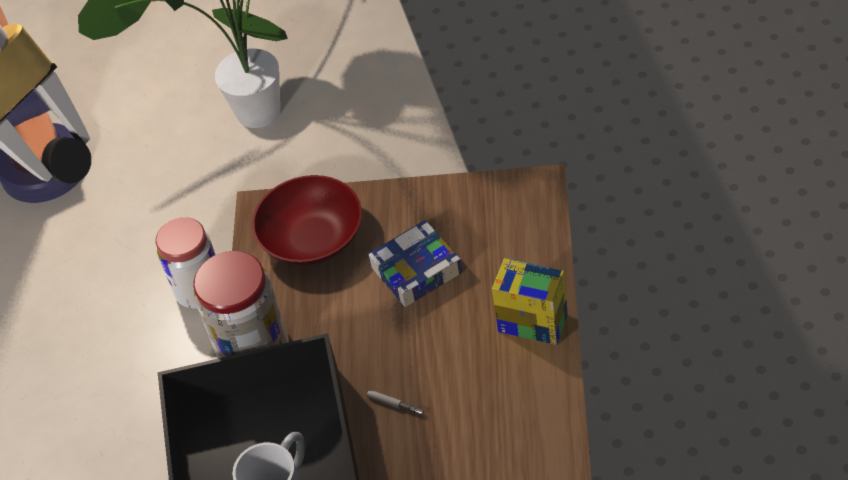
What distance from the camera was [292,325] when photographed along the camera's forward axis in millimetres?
1926

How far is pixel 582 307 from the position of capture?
298.9 centimetres

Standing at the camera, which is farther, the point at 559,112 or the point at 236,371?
the point at 559,112

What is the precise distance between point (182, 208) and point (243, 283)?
0.31 metres

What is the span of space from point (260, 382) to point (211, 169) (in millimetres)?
367

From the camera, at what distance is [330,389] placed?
1.86 metres

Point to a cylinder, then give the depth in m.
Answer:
(67, 159), 1.646 m

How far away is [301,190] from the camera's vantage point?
2.03 meters

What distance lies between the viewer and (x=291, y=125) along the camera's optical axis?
213.4 cm

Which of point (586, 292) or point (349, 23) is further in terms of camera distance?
point (586, 292)

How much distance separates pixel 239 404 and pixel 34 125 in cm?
47.4

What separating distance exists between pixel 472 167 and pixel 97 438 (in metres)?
1.51

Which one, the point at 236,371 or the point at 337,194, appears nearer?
the point at 236,371

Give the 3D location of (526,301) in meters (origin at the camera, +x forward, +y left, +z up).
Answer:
(1.812, -0.117, -0.070)

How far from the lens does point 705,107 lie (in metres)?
3.26

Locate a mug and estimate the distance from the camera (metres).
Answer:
(271,460), 1.744 metres

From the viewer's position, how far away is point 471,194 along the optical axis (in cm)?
202.1

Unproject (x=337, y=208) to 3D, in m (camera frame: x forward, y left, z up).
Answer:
(2.018, 0.110, 0.040)

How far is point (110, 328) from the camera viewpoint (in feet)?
6.42
